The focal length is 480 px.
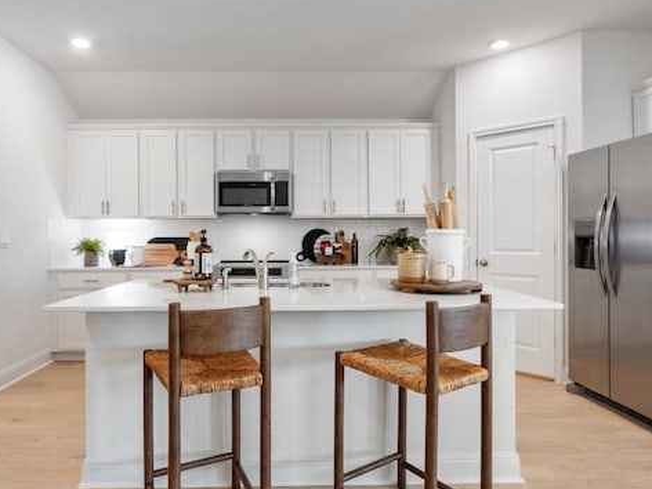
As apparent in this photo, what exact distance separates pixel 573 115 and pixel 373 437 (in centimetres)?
291

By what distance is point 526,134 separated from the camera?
398 cm

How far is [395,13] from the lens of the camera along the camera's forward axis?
10.8 feet

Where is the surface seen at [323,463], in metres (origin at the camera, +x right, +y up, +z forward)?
(-0.01, -1.00, 2.23)

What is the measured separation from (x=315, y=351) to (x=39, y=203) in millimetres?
3213

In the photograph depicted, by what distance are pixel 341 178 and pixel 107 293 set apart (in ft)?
9.68

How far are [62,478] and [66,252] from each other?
2893 mm

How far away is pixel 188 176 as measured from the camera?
469 centimetres

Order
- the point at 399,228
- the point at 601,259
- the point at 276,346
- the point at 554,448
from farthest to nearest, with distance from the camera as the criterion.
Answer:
the point at 399,228
the point at 601,259
the point at 554,448
the point at 276,346

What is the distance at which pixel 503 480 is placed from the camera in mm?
2279

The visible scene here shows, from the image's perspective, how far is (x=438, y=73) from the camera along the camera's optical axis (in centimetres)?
454

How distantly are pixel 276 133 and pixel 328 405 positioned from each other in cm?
316

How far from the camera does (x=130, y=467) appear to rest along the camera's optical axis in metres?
2.13

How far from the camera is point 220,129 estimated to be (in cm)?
470

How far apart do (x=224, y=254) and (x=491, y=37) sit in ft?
10.4

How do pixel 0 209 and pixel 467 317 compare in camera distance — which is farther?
pixel 0 209

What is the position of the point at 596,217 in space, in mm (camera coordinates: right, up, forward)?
(1753, 179, 3233)

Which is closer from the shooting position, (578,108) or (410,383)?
(410,383)

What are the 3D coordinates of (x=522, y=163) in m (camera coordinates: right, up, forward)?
(1.60, 0.66, 4.00)

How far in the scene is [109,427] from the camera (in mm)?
2122

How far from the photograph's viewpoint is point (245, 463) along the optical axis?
2191mm

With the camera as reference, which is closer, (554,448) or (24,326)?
(554,448)

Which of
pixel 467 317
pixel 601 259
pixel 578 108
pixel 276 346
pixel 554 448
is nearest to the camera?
pixel 467 317
